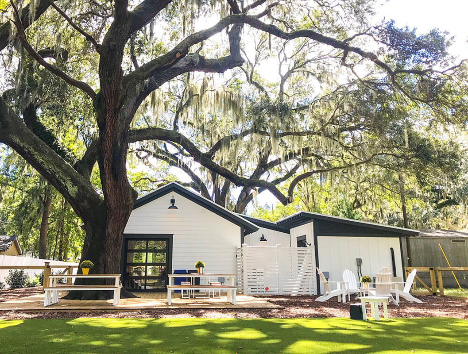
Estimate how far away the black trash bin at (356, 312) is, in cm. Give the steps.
Opposite edges: (356, 303), (356, 320)
Physical span ≈ 28.1 cm
Span in pixels = 320 - 303 = 17 px
Focal length ≈ 370 px
Depth = focal length · physical span / span in pixels = 370 · 28.1 / 17 = 611.6 cm
